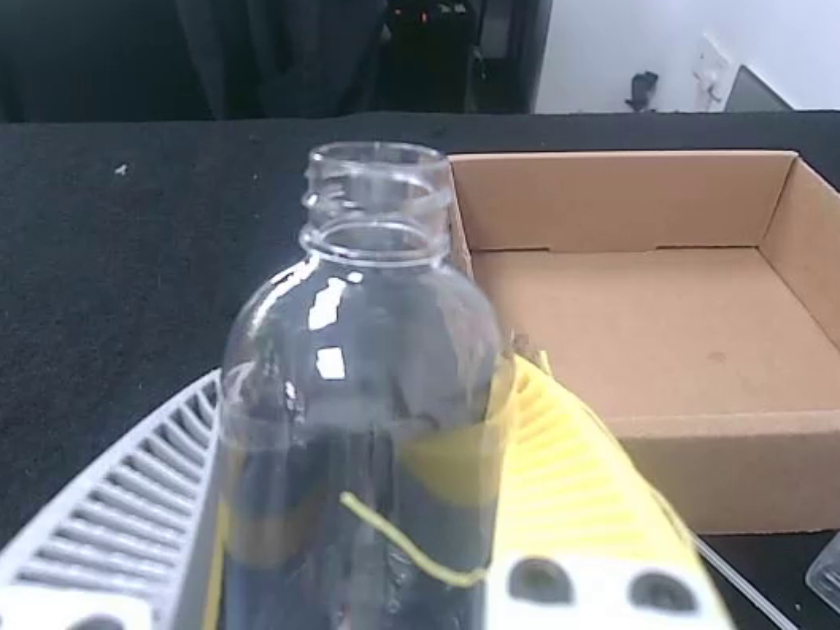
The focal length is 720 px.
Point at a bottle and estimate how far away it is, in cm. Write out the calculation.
Pixel: (367, 372)
Endpoints: (223, 386), (510, 386)
Size in the image = 510 - 223 = 287 px
Real size: about 4.0 cm
Depth = focal length * real size / size in the image = 720 * 4.0 / 287 = 10.0 cm
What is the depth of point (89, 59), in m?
0.743
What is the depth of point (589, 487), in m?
0.092
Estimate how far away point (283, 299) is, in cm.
10.1
